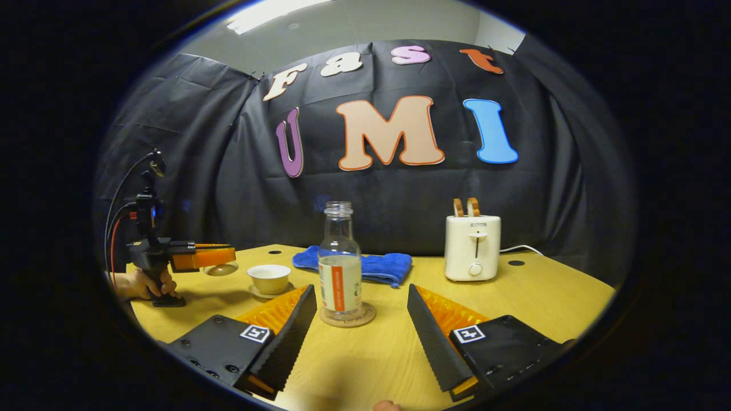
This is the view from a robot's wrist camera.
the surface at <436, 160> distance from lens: 0.53 m
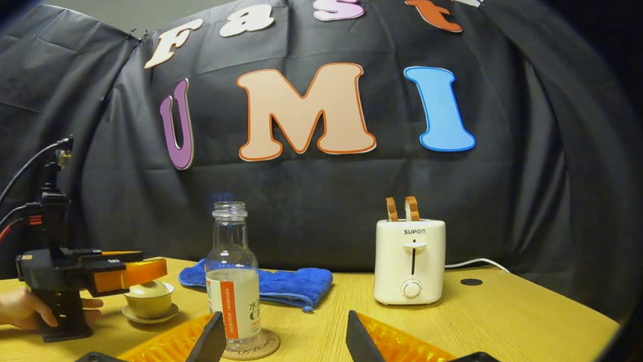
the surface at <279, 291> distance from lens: 0.39 m
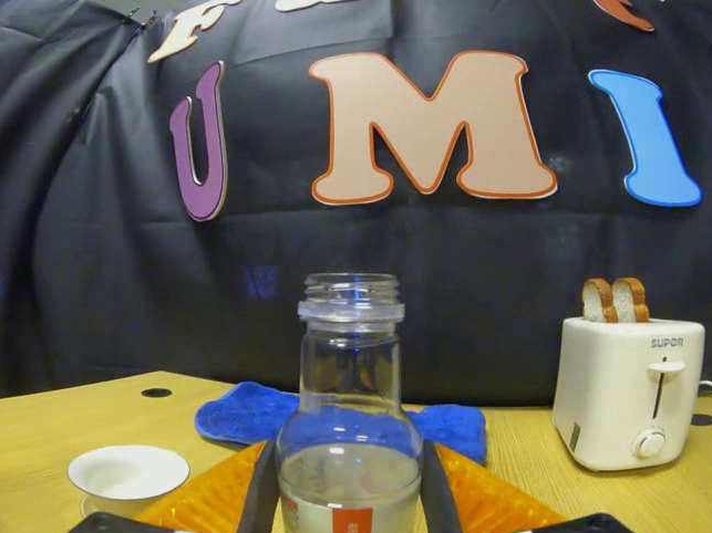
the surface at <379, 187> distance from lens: 0.51 m
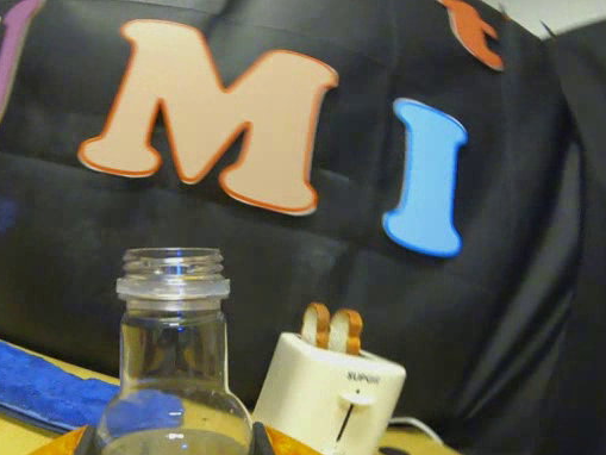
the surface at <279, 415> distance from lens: 0.35 m
